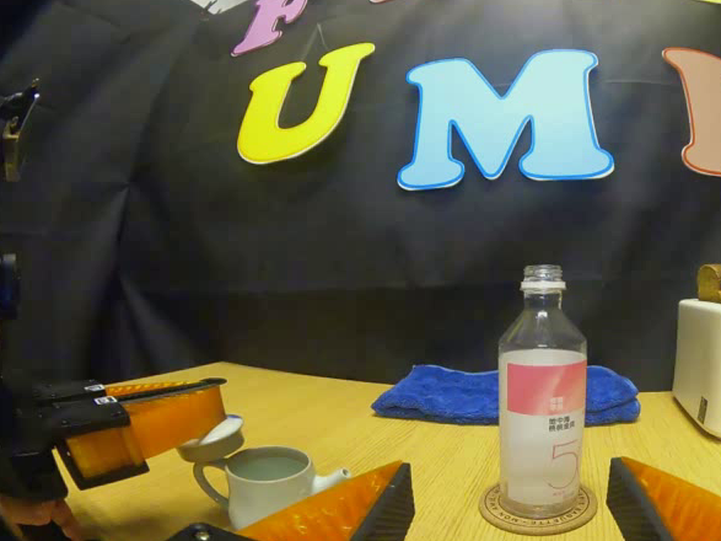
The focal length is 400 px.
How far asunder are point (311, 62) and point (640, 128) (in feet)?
2.313

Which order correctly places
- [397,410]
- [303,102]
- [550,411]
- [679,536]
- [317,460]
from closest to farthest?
[679,536]
[550,411]
[317,460]
[397,410]
[303,102]

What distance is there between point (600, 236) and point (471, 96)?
35.9 centimetres

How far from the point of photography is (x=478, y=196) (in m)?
0.594

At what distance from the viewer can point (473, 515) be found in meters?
0.236

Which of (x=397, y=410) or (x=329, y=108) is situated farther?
(x=329, y=108)

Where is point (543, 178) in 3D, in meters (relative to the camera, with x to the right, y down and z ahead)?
(0.275, -0.170, 0.549)

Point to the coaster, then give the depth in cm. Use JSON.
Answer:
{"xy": [504, 518], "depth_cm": 21.8}

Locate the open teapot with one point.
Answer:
(267, 481)

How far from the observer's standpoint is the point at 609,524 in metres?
0.179

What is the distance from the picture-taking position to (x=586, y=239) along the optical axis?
51.6 cm

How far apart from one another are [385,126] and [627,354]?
0.611 meters

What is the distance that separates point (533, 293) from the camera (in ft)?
0.756

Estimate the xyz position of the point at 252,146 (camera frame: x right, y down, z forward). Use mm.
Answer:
(-255, -296, 798)

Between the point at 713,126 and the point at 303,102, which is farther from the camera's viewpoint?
the point at 303,102

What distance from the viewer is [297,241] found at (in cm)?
74.4

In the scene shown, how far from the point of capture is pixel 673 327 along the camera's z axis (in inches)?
17.46

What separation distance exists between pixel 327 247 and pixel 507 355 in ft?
1.713

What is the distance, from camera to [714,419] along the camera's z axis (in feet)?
0.801
